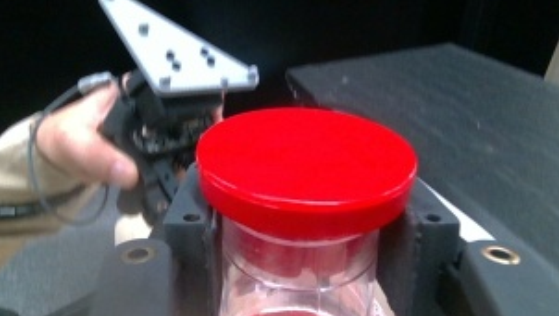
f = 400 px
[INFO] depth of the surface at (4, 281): 129.3cm
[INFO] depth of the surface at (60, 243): 144.9cm
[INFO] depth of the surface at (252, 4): 118.7cm
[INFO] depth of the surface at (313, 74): 40.8cm
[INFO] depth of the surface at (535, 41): 147.3cm
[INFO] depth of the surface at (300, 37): 131.2cm
